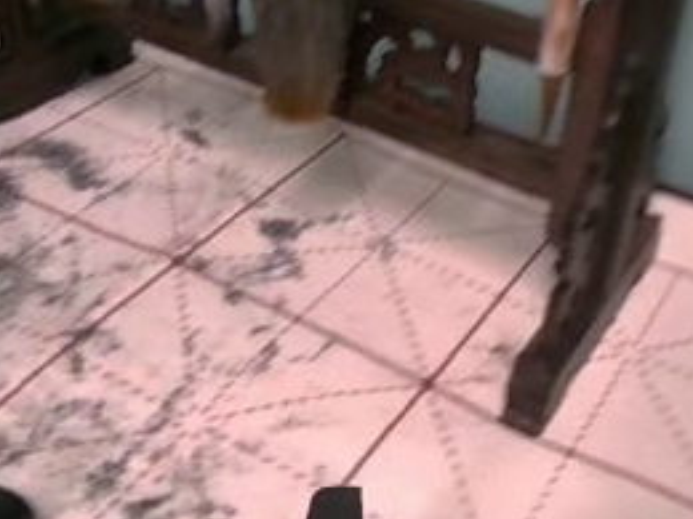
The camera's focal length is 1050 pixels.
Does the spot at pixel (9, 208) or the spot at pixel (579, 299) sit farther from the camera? The spot at pixel (9, 208)
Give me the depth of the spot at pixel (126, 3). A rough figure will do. About 0.40 m
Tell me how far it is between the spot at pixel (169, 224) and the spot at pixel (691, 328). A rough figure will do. About 0.19 m
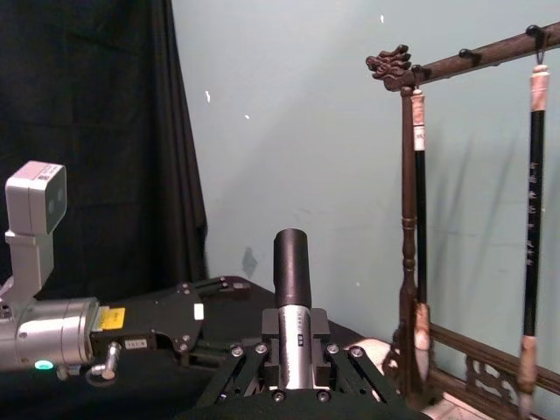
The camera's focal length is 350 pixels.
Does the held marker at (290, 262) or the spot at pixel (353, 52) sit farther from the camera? The spot at pixel (353, 52)
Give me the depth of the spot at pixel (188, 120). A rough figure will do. About 0.90 m
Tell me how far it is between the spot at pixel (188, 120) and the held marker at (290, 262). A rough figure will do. About 0.81 m
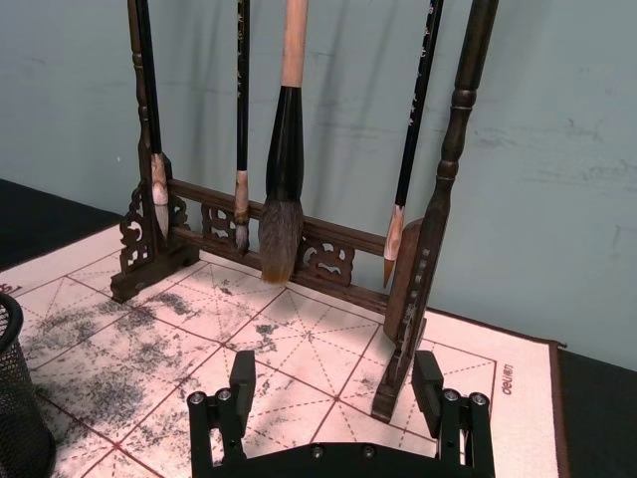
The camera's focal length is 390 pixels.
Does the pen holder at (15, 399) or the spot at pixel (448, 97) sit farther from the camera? The spot at pixel (448, 97)
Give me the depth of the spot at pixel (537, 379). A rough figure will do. About 0.30 m
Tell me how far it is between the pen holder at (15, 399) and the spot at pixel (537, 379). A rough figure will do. About 0.34 m
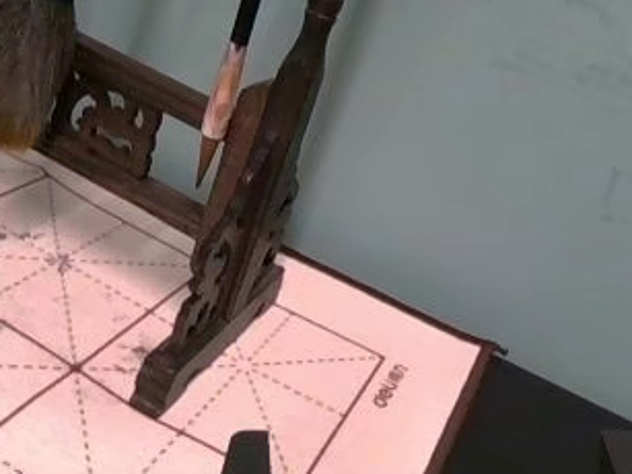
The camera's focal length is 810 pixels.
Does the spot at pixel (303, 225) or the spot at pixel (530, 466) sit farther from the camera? The spot at pixel (303, 225)
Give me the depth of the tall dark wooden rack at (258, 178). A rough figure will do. About 0.31 m
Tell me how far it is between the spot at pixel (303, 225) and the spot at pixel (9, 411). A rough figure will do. About 0.19 m
